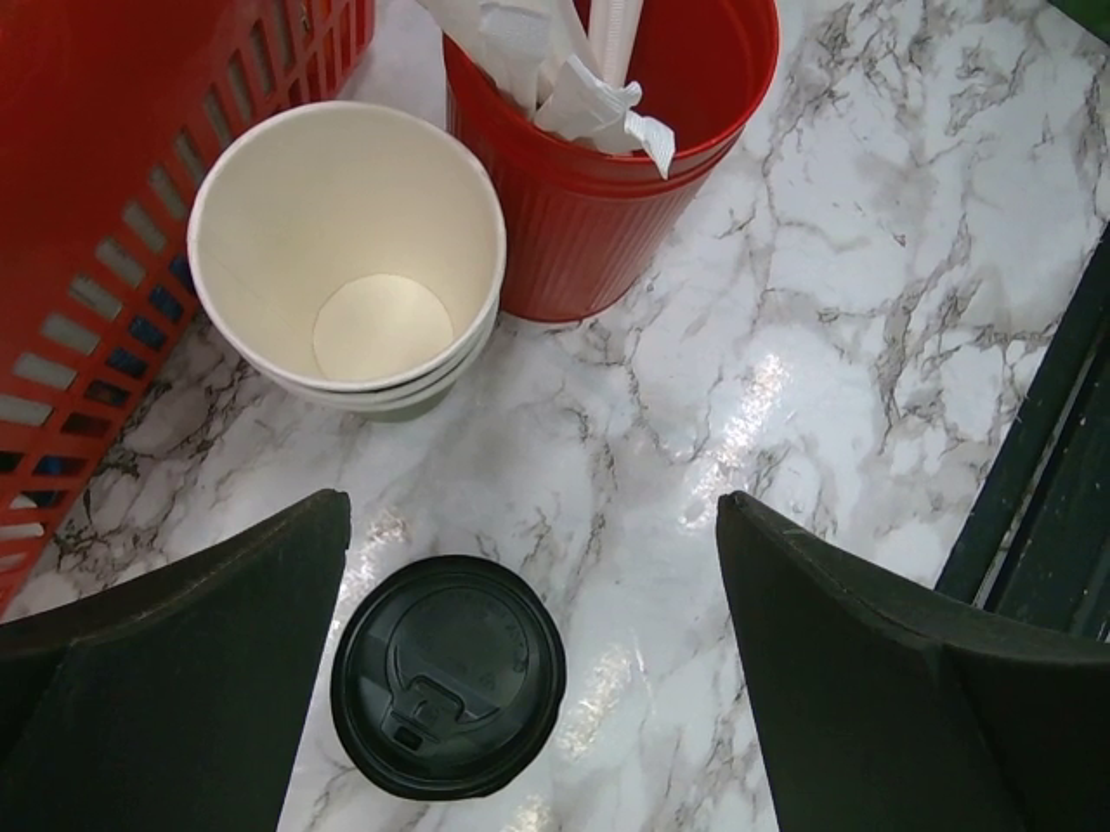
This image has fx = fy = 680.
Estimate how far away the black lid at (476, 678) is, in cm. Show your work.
True size: about 9.3 cm
Endpoints: (332, 678), (564, 678)
Size in the image = 564 - 332 = 232 px
Distance = focal length * true size / size in the image = 680 * 9.3 / 232 = 27.3 cm
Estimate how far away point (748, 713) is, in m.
0.331
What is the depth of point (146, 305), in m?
0.264
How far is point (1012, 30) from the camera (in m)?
0.427
